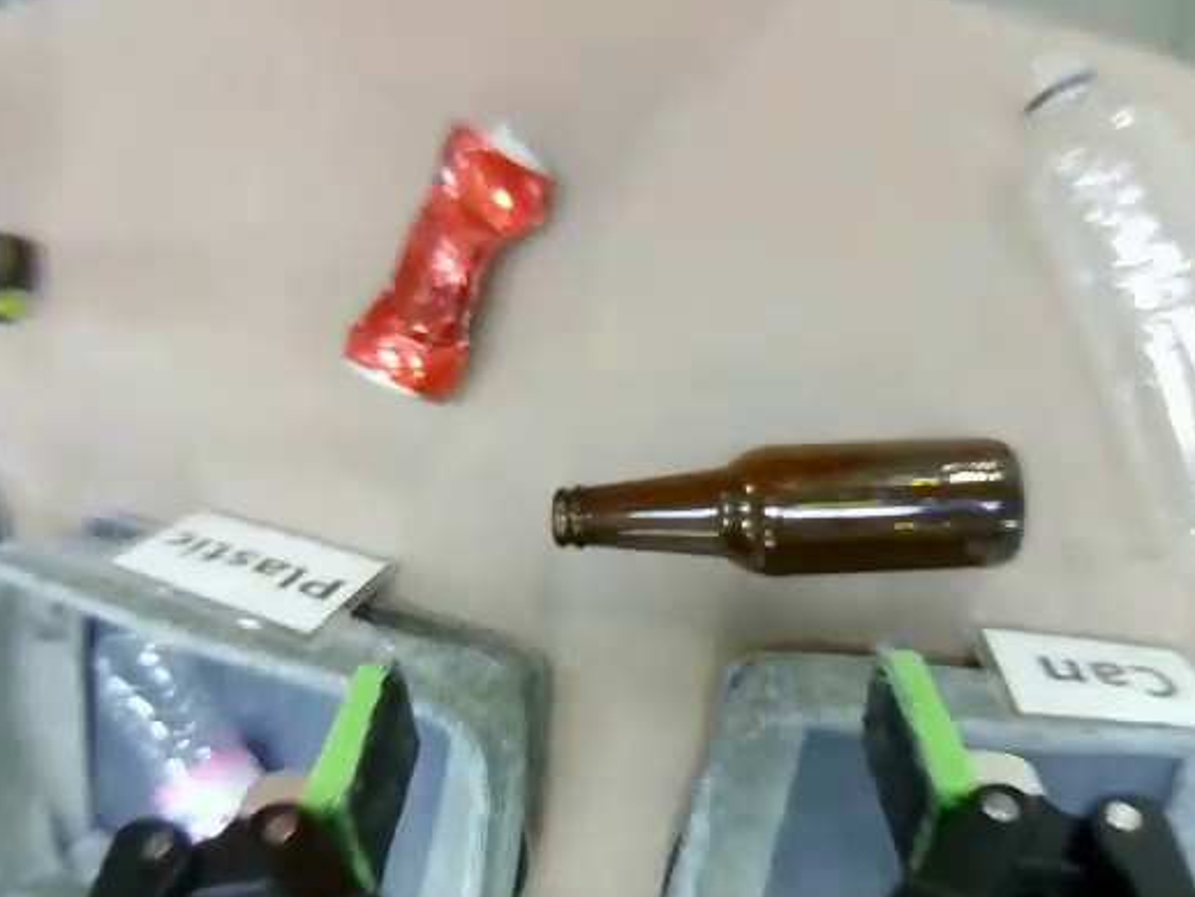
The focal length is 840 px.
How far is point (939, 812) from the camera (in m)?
0.10
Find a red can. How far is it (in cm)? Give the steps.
Pixel: (491, 188)
Edge pixels: (392, 387), (516, 139)
Span in pixels = √((516 − 392)² + (387 − 139)²) = 277 px
True span ≈ 12.2 cm
Depth = focal length × true span / span in pixels = 840 × 12.2 / 277 = 37.0 cm
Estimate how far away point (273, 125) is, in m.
0.41
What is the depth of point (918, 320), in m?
0.36
